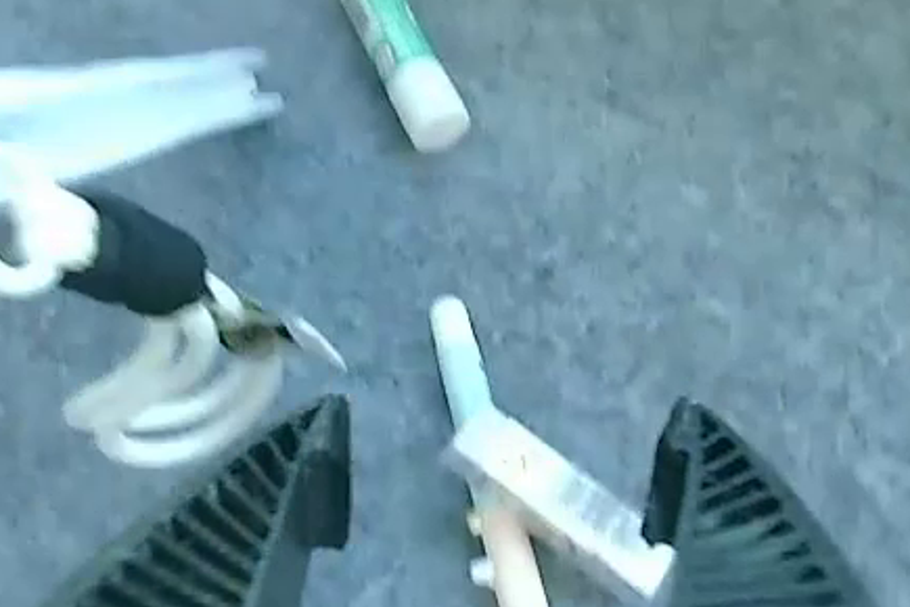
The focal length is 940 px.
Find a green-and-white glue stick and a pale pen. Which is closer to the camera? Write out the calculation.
Green-and-white glue stick: at (396, 68), depth ~ 29.8 cm
Pale pen: at (511, 545), depth ~ 23.8 cm
Compare the depths: 23.8 < 29.8
Answer: pale pen
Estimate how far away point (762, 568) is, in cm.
9.5
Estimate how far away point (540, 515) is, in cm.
22.7
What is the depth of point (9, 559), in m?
0.270
